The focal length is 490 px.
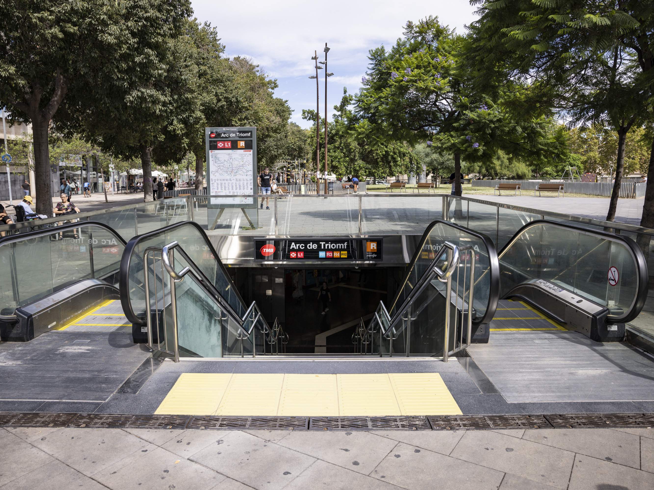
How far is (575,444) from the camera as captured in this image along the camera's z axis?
3419mm

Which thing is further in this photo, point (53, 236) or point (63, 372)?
point (53, 236)

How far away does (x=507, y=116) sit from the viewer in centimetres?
1305

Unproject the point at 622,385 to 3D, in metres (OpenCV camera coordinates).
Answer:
(2.58, 1.23, 4.36)

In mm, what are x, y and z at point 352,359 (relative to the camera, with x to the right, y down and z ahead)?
(255, 1155, 4991)

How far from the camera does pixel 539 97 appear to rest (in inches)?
415

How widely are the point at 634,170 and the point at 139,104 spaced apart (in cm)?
5639

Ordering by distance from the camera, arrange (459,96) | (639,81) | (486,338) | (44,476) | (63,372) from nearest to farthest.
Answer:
(44,476) < (63,372) < (486,338) < (639,81) < (459,96)

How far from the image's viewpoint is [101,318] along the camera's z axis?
675 centimetres

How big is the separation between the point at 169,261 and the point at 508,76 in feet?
27.7

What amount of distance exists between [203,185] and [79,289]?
39820 millimetres

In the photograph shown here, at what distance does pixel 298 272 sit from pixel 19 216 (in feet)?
40.8

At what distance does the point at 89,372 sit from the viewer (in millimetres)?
4564

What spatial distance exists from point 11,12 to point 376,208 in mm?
10261

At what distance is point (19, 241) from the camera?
584 cm

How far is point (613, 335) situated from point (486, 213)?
505cm

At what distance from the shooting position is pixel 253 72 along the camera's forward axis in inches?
1663

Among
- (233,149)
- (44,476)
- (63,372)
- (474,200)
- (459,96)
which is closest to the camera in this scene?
(44,476)

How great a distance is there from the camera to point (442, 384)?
4.36 metres

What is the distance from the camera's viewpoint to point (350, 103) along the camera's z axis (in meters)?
23.5

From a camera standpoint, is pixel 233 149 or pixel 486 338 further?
pixel 233 149

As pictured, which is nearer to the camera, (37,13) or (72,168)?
(37,13)

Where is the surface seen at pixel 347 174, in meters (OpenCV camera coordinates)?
(2.48, -8.65, 60.85)
